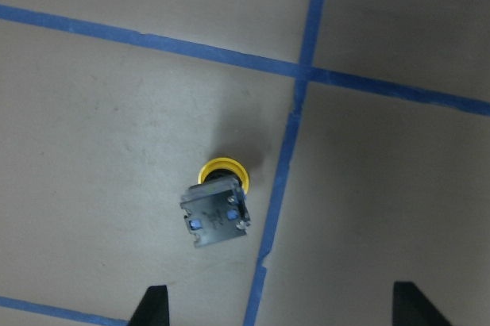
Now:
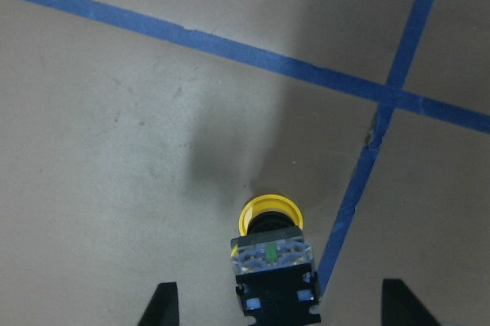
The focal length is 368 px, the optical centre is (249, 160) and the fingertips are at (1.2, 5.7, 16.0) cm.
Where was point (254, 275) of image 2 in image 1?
[193, 201]
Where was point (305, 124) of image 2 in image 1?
[241, 100]
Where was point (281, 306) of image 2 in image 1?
[216, 225]
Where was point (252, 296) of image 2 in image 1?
[195, 218]
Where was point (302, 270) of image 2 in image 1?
[227, 195]
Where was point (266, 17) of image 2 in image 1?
[200, 20]
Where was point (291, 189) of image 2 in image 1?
[237, 153]
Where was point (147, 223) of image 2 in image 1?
[127, 189]
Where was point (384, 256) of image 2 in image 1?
[318, 203]
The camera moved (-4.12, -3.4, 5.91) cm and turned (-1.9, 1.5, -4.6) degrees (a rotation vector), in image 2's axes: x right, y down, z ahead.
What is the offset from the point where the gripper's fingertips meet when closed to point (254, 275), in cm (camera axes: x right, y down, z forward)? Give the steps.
Match in image 1: (193, 201)
Lens distortion: small
Without the rotation = (193, 201) rotated by (1.9, -1.5, 4.6) degrees = (181, 184)
Shift in y = 184 - 275 = -91 px
Pixels from centre = 184 - 160 = 24 px
Depth = (focal length * move down - pixels from centre * move ahead) / shift = (368 * (-3.4) - 24 * 5.91) / (-91) = (-1251.2 - 141.84) / (-91) = -1393.04 / (-91) = 15.3 cm
Right of the camera = (x - centre x) * depth / focal length = (254 - 249) * 15.3 / 368 = 0.2 cm
Down from the camera = (y - centre y) * depth / focal length = (275 - 160) * 15.3 / 368 = 4.8 cm
From the fingertips = (right, down, depth) - fingertips = (0.2, 4.8, 15.3) - (1.2, 5.7, 16.0) = (-1.0, -0.9, -0.7) cm
Would closing now pinch that exact spot? maybe
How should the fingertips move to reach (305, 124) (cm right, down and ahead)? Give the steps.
Match in image 1: (241, 100)
Lens distortion: small
Without the rotation = (241, 100) rotated by (1.9, -1.5, 4.6) degrees = (237, 87)
Shift in x = 237 - 305 = -68 px
Pixels from centre = 237 - 249 = -12 px
Depth = (focal length * move right - pixels from centre * move ahead) / shift = (368 * (-4.12) - (-12) * 5.91) / (-68) = (-1516.16 - (-70.92)) / (-68) = -1445.24 / (-68) = 21.3 cm
Right of the camera = (x - centre x) * depth / focal length = (305 - 249) * 21.3 / 368 = 3.2 cm
Down from the camera = (y - centre y) * depth / focal length = (124 - 160) * 21.3 / 368 = -2.1 cm
From the fingertips = (right, down, depth) - fingertips = (3.2, -2.1, 21.3) - (1.2, 5.7, 16.0) = (2.0, -7.8, 5.3) cm
Would closing now pinch that exact spot? no
